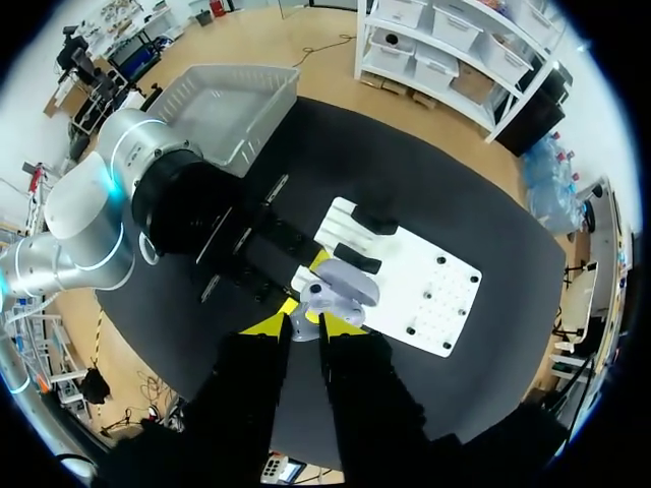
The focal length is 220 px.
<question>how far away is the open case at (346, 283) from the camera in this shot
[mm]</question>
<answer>137 mm.</answer>
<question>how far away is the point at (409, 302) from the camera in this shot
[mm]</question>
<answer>292 mm.</answer>
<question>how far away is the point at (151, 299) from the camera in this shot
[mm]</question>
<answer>324 mm.</answer>
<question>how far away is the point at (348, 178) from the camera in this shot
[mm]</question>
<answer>344 mm.</answer>
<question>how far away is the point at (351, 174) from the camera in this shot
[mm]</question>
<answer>345 mm.</answer>
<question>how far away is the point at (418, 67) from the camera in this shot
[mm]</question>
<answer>953 mm.</answer>
